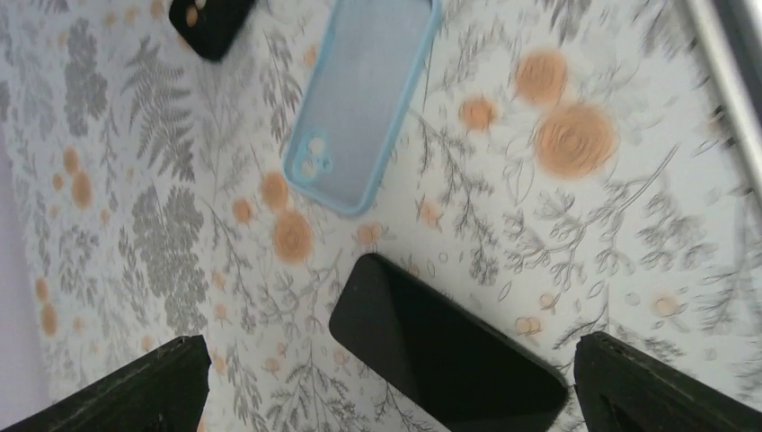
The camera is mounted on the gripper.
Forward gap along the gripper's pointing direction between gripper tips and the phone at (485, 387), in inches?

3.7 in along the approach axis.

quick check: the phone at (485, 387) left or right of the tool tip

Going by the photo, right.

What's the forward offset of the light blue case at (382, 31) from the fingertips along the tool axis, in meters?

It's 0.215 m.

